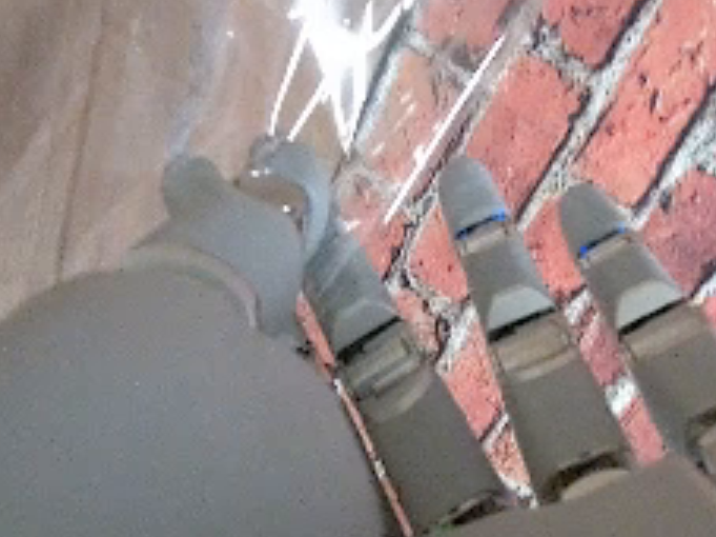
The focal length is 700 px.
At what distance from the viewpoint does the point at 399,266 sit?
565mm

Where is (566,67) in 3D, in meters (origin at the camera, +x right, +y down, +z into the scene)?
(0.143, -0.123, 0.484)

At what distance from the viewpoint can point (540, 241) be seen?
0.524m

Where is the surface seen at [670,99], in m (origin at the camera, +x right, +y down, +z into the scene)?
(0.210, -0.102, 0.471)

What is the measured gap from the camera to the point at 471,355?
57.2cm

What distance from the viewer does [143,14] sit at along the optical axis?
22.4cm

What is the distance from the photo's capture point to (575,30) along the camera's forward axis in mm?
475

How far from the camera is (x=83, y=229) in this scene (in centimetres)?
24.8

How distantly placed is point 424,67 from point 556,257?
159 mm

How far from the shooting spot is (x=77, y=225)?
24.3 cm

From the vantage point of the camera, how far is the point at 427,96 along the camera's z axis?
518 millimetres

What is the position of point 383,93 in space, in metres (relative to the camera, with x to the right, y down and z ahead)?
(0.020, -0.115, 0.527)

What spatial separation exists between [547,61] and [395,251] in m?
0.170

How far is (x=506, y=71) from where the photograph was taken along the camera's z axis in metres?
0.497
